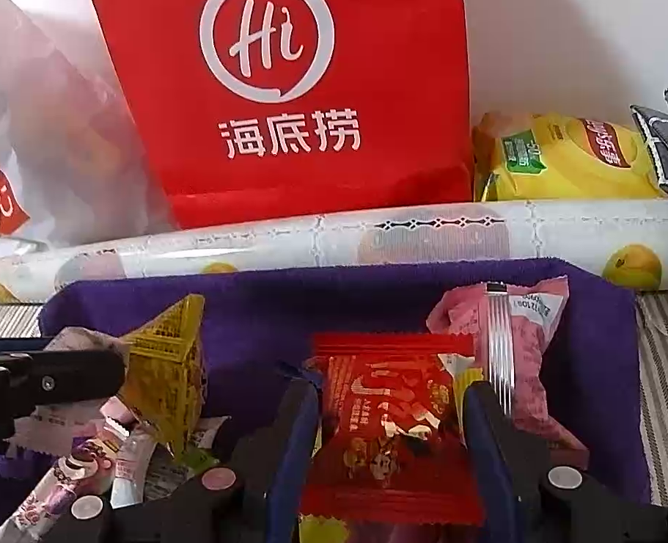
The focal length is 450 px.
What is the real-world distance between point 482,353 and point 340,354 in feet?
0.186

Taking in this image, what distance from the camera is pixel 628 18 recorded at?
0.268 metres

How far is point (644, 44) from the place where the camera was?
0.908 feet

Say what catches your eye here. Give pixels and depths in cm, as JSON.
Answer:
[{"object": "red paper bag", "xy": [286, 62], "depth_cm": 23.9}, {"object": "pink bag", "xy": [522, 341], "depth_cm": 16.1}, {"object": "towel", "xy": [323, 297], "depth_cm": 25.2}, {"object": "yellow bag", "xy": [564, 165], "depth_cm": 27.2}, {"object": "red packet", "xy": [392, 422], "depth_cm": 11.6}, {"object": "yellow pyramid pack", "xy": [169, 363], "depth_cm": 17.9}]

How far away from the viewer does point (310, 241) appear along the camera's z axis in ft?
0.847

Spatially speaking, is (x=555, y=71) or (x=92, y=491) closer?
(x=92, y=491)

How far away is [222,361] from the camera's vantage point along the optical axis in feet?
0.830

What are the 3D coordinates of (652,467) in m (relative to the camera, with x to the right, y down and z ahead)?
(0.146, 0.092, 0.157)

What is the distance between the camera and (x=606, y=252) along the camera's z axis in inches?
8.56

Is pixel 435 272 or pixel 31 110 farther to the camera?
pixel 31 110

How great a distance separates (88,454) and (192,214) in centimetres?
19.4

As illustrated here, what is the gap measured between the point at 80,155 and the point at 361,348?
0.290 meters

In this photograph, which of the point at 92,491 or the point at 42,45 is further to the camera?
the point at 42,45

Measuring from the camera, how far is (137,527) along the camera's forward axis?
7.0cm

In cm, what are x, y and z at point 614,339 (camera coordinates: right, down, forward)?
(13.2, 3.2, 18.2)

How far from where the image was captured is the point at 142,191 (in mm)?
351

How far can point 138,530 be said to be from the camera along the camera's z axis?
2.74 inches

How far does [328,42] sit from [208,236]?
137 mm
